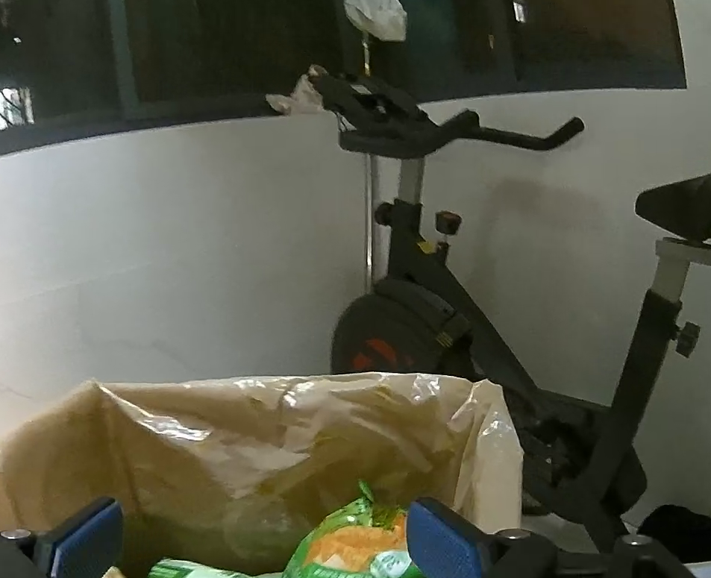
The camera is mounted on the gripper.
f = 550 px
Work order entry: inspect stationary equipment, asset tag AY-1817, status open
(1) Range to point (125, 83)?
Solution: About 1.22 metres.
(2) I'd like to know the distance between the lined box located at (192, 449) and point (602, 342).
Solution: About 1.03 metres.
(3) Give the depth of the lined box located at (192, 449) relative to the camera.
Solution: About 0.35 metres.
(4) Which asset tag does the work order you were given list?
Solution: Asset tag AY-1817
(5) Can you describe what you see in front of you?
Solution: A container lined with shiny brown plastic holds a green and orange package, with a black exercise bike against a white wall under dark windows behind it.
(6) How far does point (339, 176) lie from the point of view of this shot?
Solution: About 1.52 metres.
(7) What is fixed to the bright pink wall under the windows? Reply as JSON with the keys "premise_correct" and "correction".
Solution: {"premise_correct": false, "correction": "The wall under the windows is white, not bright pink."}
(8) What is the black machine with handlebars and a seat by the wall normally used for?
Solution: It is an exercise bike, used for pedalling indoors to keep fit.
